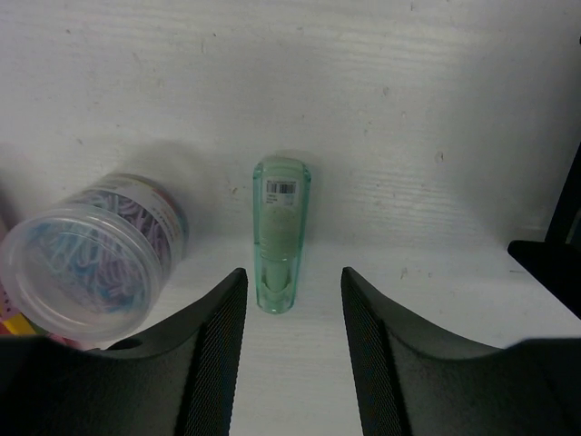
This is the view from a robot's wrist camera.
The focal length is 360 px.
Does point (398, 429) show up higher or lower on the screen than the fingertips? Lower.
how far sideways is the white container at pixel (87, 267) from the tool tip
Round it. Left: 8 centimeters.
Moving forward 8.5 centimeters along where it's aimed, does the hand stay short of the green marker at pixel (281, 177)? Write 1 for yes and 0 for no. 0
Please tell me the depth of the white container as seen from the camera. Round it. 14 centimeters.
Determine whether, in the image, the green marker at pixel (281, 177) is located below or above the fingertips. Above.
